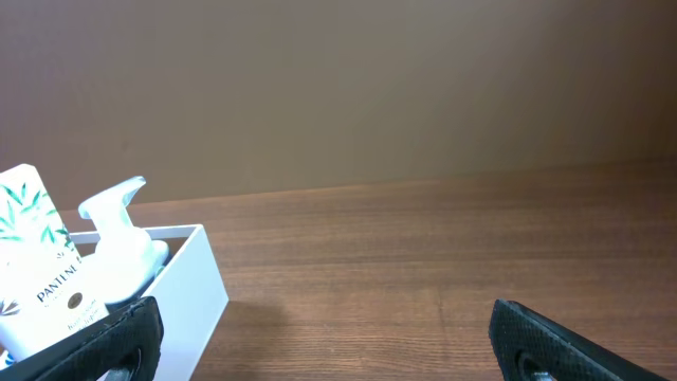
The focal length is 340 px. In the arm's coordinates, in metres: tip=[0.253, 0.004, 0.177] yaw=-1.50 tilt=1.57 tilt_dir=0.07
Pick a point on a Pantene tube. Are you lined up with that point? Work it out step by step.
Pantene tube: at (50, 306)
Spot straight below the gripper: below the picture
Gap right in the picture ≈ -0.183 m
Gap up in the picture ≈ 0.087 m
Picture right, in the arm's axes = (cos(yaw), sin(yaw)) = (cos(-1.50), sin(-1.50)) = (0.071, -0.997)
Picture up, in the arm's axes = (-sin(yaw), cos(yaw)) = (0.997, 0.071)
Move = gap right · picture right + gap up · picture up = -0.183 · (0.071, -0.997) + 0.087 · (0.997, 0.071) = (0.074, 0.189) m
Goal = tip + move = (0.253, 0.004) + (0.074, 0.189) = (0.327, 0.193) m
Distance to move = √(0.074² + 0.189²) = 0.203 m
Lined up (within 0.02 m)? 0.203 ≥ 0.02, so no
